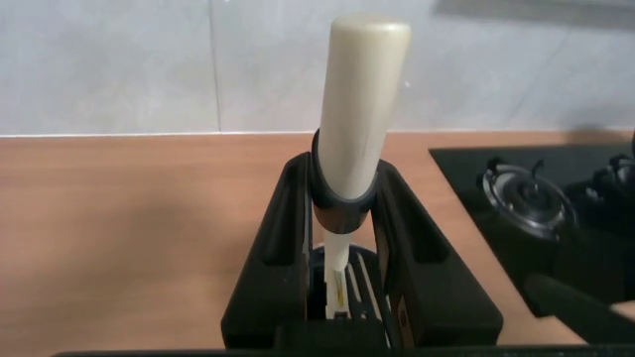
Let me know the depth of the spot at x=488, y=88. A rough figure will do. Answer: 33 inches
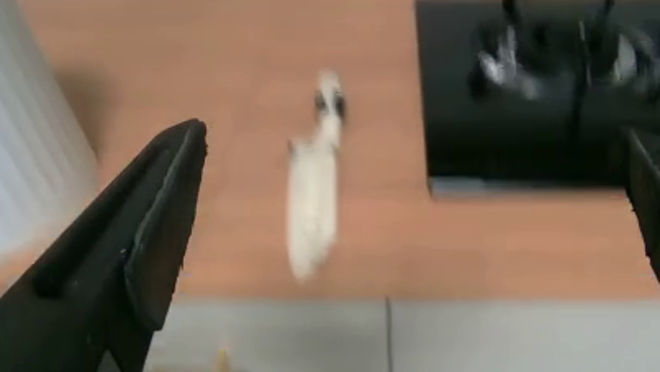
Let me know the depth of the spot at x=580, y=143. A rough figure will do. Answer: 18 inches
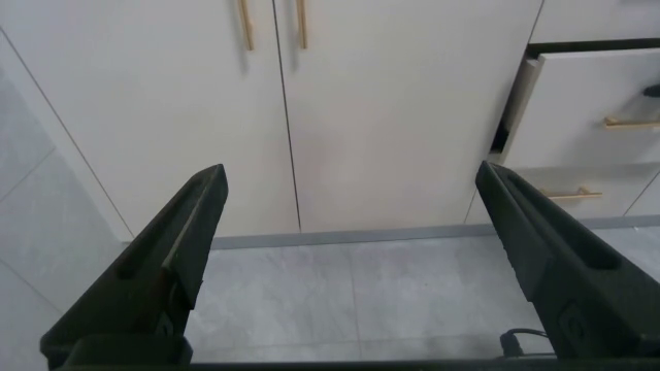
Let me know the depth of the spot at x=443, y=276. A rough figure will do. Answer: 34 inches
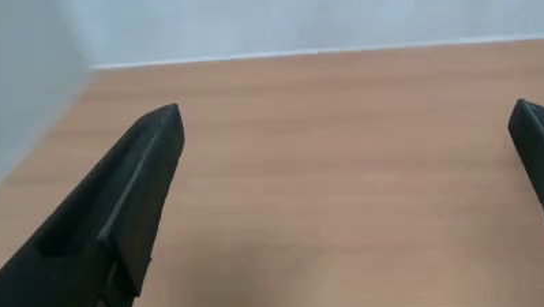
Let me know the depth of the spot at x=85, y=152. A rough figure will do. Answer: 29 inches
